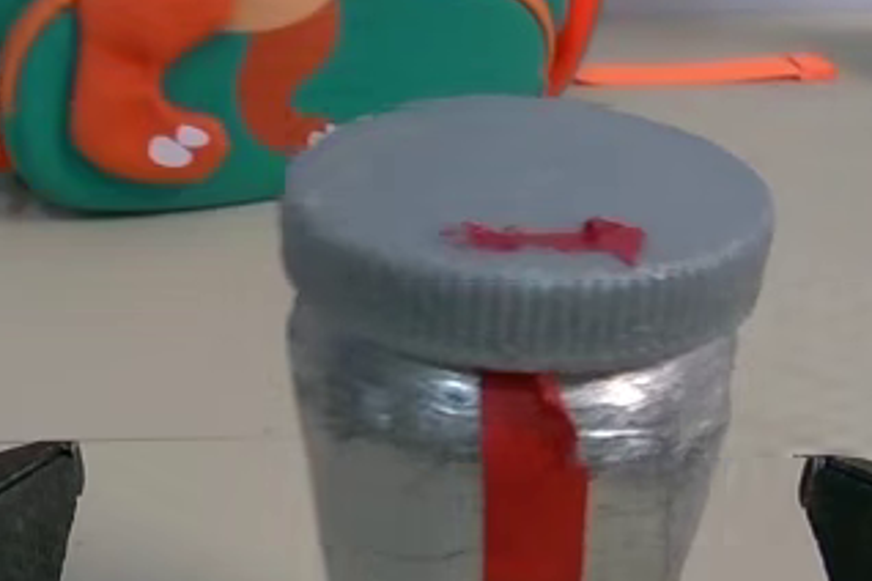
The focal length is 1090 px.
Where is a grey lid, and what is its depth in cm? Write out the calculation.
Pixel: (382, 201)
Endpoints: (282, 225), (767, 244)
Size in the image = √((767 - 282)² + (244 - 225)²) = 485 px
Actual size ≈ 4.2 cm
Depth = focal length × actual size / size in the image = 1090 × 4.2 / 485 = 9.4 cm
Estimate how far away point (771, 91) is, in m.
0.440
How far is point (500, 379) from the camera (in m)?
0.088
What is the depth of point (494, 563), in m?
0.096
